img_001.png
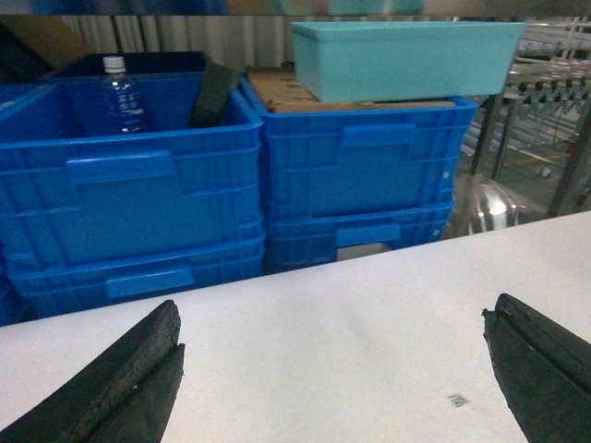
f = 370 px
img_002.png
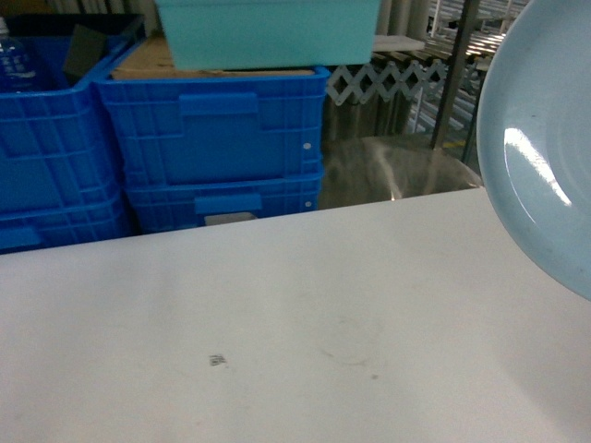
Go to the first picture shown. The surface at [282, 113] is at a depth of 48.0 centimeters.
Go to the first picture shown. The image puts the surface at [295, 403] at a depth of 35.4 centimeters.
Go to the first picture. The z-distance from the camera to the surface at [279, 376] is 38.2 centimeters.
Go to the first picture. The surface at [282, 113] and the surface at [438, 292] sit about 31.1 centimeters from each other.
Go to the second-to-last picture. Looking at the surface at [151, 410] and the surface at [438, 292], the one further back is the surface at [438, 292].
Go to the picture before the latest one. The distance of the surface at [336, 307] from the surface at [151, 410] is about 39.3 centimeters.
